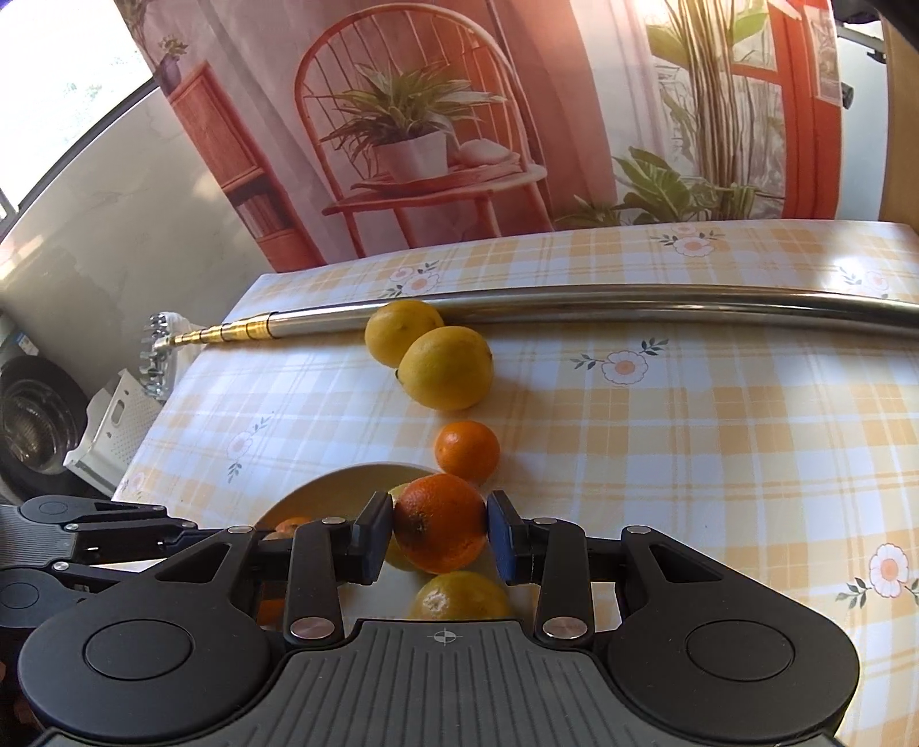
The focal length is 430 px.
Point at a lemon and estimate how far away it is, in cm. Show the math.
Location: (445, 372)
Opposite edges: (397, 368), (493, 368)
Size in the image = 493 − 397 = 96 px
Real size ≈ 6.2 cm
Depth = focal length × real size / size in the image = 430 × 6.2 / 96 = 27.8 cm
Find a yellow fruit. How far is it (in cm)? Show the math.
Location: (403, 320)
Opposite edges: (370, 353), (425, 303)
Size in the image = √((425 − 370)² + (353 − 303)²) = 74 px
Real size ≈ 5.6 cm
Depth = focal length × real size / size in the image = 430 × 5.6 / 74 = 32.5 cm
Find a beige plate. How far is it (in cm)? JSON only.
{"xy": [336, 493], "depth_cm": 26.0}
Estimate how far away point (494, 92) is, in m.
0.53
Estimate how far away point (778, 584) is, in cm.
14.7
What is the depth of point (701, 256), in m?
0.31
